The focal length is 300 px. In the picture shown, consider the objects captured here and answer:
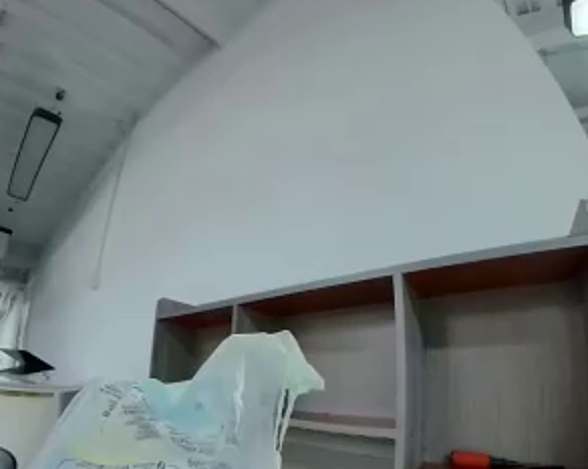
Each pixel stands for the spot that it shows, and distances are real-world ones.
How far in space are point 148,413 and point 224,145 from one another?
106.3 cm

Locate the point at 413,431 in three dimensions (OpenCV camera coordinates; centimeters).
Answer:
(17.1, 25.0, 34.1)

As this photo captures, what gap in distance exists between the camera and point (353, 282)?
446 mm

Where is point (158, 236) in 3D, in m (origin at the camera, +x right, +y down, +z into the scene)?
(-0.536, -0.011, 1.159)

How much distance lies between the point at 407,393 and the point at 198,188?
3.170 feet

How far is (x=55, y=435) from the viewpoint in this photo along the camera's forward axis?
10.5 centimetres

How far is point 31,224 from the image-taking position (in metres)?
3.038

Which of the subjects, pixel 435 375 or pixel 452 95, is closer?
pixel 435 375

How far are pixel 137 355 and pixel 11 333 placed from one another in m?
4.585

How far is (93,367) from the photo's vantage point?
1183 millimetres

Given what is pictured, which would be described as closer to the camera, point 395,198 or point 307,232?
point 395,198

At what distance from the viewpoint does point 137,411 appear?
11.4cm

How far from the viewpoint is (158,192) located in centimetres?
131.5

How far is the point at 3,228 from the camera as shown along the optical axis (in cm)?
263.3

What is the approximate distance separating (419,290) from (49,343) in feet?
8.909

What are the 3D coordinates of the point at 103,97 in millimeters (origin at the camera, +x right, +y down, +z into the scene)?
(-1244, -1018, 1892)

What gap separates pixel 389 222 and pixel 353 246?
8.4cm

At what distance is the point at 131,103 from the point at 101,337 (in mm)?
1612

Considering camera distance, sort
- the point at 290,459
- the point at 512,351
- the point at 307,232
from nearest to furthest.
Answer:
1. the point at 512,351
2. the point at 290,459
3. the point at 307,232

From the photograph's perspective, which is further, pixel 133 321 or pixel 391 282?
pixel 133 321

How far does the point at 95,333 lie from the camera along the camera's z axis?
1.275 meters

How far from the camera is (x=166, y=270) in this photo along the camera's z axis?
3.357ft

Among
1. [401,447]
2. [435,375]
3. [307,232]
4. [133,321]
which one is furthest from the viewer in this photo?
[133,321]
